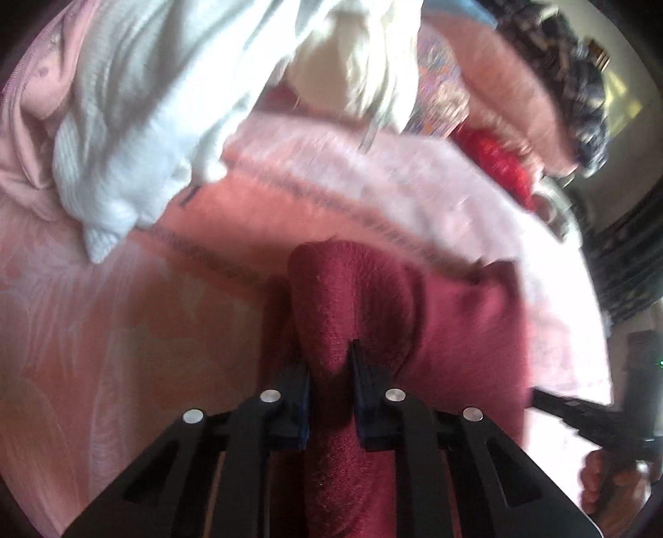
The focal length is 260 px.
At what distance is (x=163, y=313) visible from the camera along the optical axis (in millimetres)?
151

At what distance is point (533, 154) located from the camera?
0.450m

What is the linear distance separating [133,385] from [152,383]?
1.6cm

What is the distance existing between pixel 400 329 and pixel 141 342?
172mm

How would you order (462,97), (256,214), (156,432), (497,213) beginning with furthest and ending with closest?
(497,213)
(462,97)
(256,214)
(156,432)

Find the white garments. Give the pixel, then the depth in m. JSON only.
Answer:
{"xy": [165, 103], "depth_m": 0.092}

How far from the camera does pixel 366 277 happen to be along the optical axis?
156 millimetres

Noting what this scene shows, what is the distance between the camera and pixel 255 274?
0.605 feet

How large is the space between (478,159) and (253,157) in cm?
46.3

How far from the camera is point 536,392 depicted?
157 mm

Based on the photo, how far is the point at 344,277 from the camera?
0.485 feet

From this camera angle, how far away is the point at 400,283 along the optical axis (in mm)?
159

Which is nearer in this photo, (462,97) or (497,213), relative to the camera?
(462,97)

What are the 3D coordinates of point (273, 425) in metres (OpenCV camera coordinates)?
(-0.018, 0.047, 0.071)

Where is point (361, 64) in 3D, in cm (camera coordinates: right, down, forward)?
(2.5, -17.3, 14.8)

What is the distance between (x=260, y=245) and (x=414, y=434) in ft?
0.565

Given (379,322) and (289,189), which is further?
(289,189)

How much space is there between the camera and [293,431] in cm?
7.0
